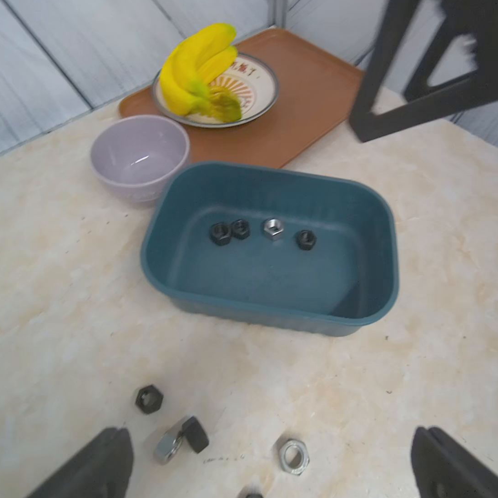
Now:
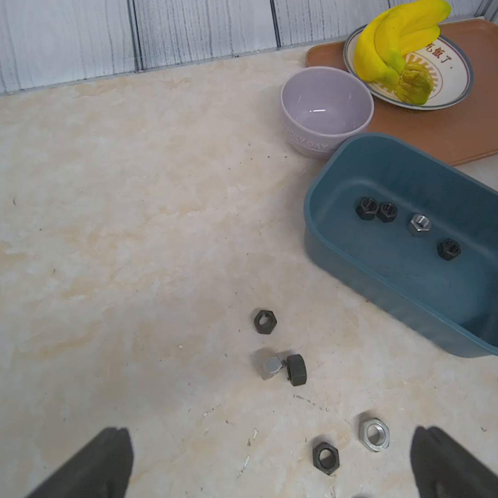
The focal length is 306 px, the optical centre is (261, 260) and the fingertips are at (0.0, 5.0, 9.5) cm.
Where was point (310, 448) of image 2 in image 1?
out of view
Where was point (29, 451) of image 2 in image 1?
out of view
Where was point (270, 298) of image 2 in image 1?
[149, 370]
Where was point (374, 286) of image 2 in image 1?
[244, 312]
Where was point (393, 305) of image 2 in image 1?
[270, 320]
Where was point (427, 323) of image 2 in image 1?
[301, 322]
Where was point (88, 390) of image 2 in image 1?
out of view
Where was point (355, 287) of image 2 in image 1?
[232, 317]
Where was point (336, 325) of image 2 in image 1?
[226, 363]
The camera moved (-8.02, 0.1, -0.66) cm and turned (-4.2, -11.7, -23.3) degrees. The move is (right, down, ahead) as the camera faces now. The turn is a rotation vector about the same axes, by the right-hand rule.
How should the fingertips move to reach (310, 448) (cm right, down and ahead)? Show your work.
Match in image 1: out of view, so can't triangulate
Depth by eye ≈ 26.6 cm
Right of the camera ≈ 4.2 cm
Down from the camera ≈ 15.2 cm
Offset = (right, down, depth) - fingertips = (4.2, 15.2, 26.6) - (0.0, 5.0, 9.5) = (4.2, 10.2, 17.1) cm
Would closing now pinch that exact spot? no
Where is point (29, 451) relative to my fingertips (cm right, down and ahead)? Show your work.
Match in image 1: out of view, so can't triangulate
Depth by eye ≈ 25.0 cm
Right of the camera ≈ -19.1 cm
Down from the camera ≈ 14.6 cm
Offset = (right, down, depth) - fingertips = (-19.1, 14.6, 25.0) - (0.0, 5.0, 9.5) = (-19.1, 9.6, 15.5) cm
Would closing now pinch that exact spot? no
